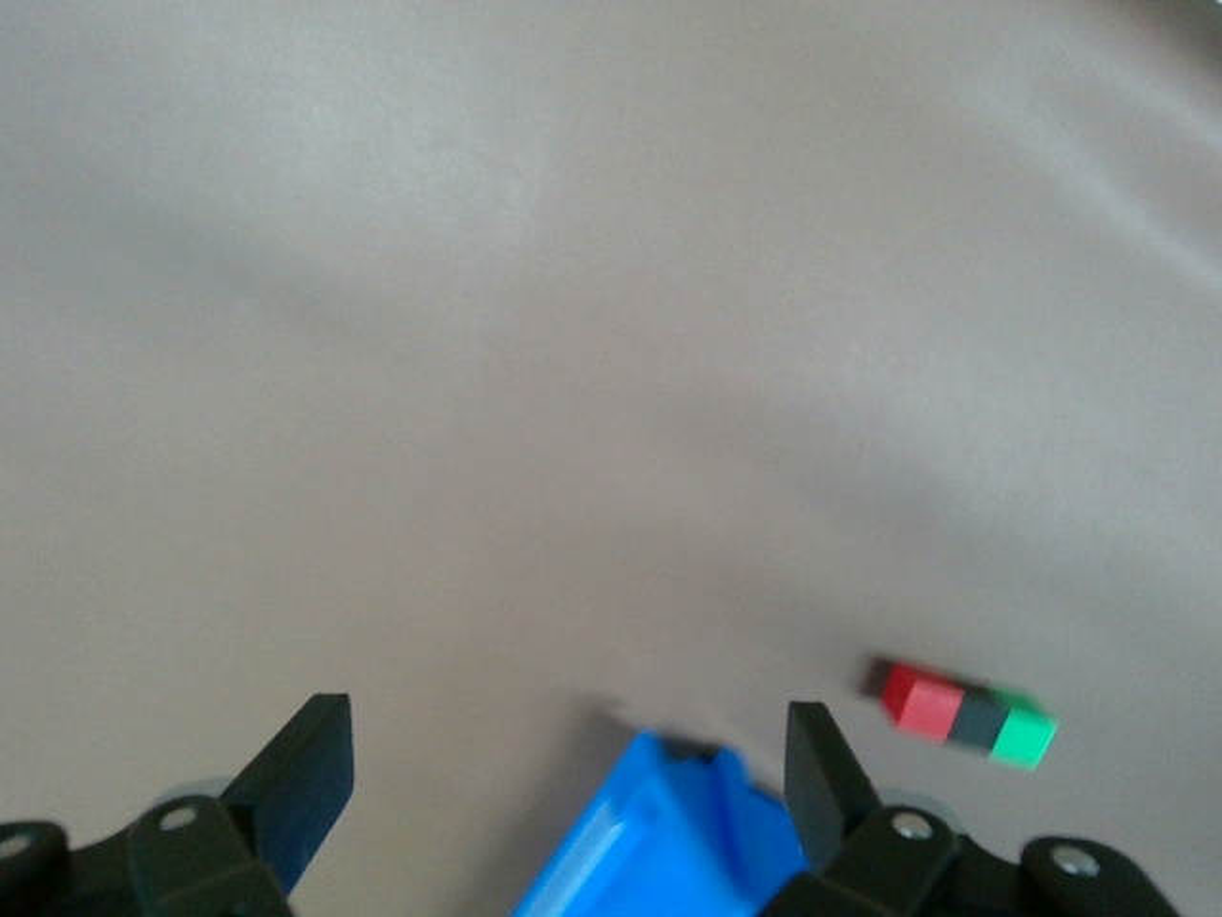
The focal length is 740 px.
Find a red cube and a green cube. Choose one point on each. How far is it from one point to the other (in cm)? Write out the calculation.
Red cube: pixel (923, 702), depth ≈ 47.9 cm
Green cube: pixel (1028, 730), depth ≈ 47.9 cm
Offset in the image plane ≈ 7.2 cm
Depth offset = 47.9 - 47.9 = 0.0 cm
Distance = √(offset in the image plane² + depth offset²) = √(7.2² + 0.0²) = 7.2 cm
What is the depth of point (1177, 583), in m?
0.485
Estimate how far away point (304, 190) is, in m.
0.447
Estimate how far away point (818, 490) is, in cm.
48.0
